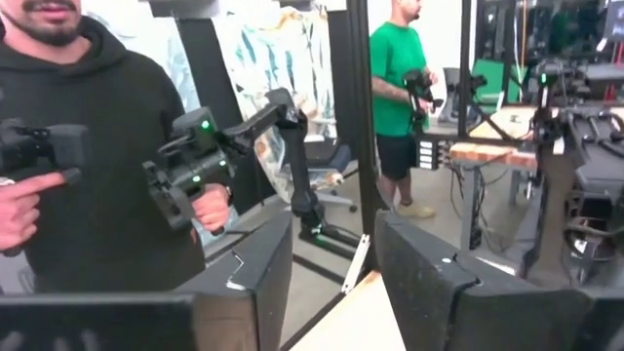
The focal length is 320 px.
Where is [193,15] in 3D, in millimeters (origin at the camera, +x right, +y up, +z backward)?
(-884, 1199, -2384)

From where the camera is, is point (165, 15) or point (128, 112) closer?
point (128, 112)

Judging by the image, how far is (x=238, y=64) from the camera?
269.1 centimetres

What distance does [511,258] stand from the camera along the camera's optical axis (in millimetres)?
1766

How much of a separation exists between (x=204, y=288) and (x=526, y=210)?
2841 mm

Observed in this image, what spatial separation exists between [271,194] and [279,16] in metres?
1.713

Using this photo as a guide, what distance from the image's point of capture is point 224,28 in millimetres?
2562

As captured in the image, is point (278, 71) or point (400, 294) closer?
point (400, 294)

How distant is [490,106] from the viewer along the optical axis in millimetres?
2259

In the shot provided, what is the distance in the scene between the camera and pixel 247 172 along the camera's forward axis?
301.9 centimetres

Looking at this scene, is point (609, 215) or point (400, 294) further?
point (609, 215)

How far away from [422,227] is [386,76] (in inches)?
47.38

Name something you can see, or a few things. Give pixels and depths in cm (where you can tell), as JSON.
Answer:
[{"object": "green shirt", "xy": [396, 67], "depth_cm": 178.9}, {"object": "black hoodie", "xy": [88, 167]}]

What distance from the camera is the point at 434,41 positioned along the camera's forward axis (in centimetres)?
332.8

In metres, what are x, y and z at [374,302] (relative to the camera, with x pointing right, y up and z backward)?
(0.153, -0.306, -0.742)

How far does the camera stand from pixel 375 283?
0.799 metres

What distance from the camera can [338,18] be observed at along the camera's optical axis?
3.176 meters

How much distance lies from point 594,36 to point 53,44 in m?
4.255
